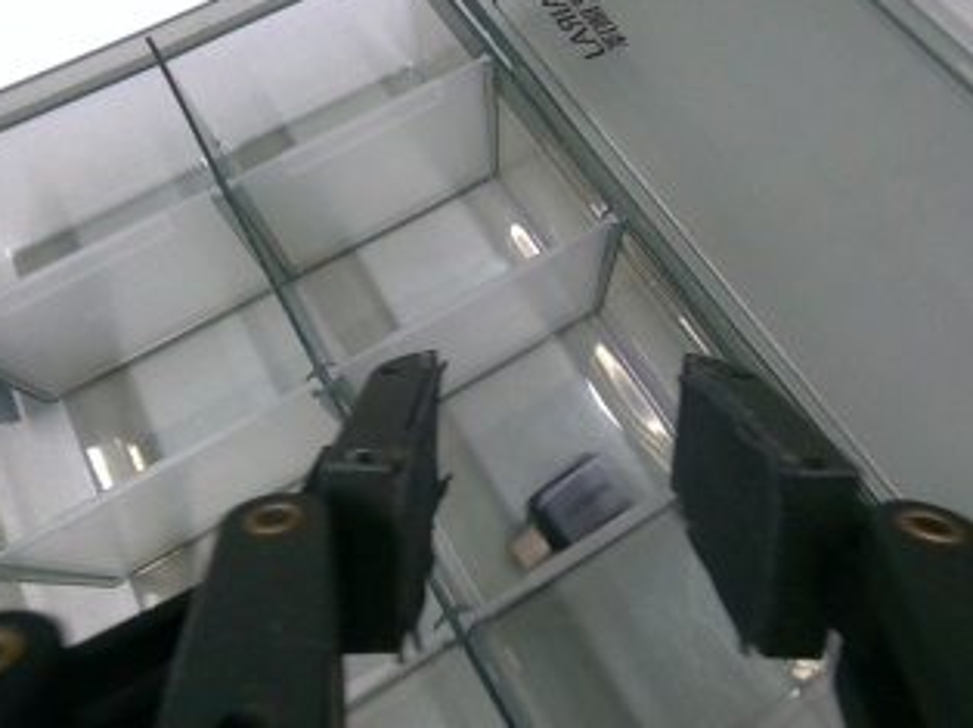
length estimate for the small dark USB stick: 2.8 centimetres
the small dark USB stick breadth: 1.4 centimetres
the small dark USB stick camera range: 14.9 centimetres
